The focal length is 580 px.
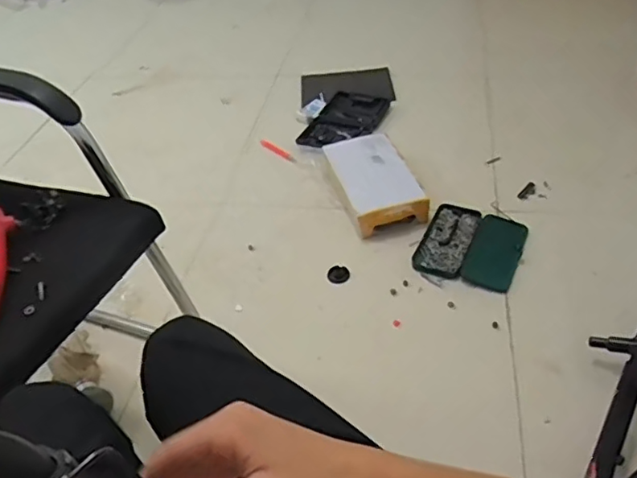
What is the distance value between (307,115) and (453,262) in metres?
0.81

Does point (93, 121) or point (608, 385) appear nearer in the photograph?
point (608, 385)

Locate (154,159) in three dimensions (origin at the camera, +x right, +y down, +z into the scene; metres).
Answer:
(-0.576, -0.280, 2.066)

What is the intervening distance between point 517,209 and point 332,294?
559mm

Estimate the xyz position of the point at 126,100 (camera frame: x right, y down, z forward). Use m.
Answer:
(-0.740, -0.534, 2.271)

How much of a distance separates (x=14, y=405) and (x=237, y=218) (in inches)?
41.52

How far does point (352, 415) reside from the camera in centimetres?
125.9

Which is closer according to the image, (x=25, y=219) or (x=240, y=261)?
(x=25, y=219)

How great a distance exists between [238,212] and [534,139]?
88.2cm

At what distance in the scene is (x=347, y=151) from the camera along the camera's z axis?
163.1 centimetres

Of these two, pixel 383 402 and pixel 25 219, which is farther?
pixel 383 402

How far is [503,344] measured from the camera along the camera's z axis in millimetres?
1214

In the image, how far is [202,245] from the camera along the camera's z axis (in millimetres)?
1626

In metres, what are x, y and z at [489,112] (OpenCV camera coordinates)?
(0.517, -0.383, 1.714)

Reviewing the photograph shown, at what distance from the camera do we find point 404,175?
1586 millimetres

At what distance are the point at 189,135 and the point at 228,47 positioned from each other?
1.556 ft

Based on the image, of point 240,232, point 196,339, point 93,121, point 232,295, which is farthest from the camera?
point 93,121

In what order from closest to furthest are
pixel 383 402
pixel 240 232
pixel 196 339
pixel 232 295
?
pixel 196 339 → pixel 383 402 → pixel 232 295 → pixel 240 232

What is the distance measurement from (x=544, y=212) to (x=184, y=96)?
4.527 ft

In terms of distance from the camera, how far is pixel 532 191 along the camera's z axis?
1600 millimetres

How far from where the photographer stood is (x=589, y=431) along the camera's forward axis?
3.389 feet

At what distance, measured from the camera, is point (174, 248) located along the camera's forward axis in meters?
1.67

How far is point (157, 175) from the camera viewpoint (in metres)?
2.01
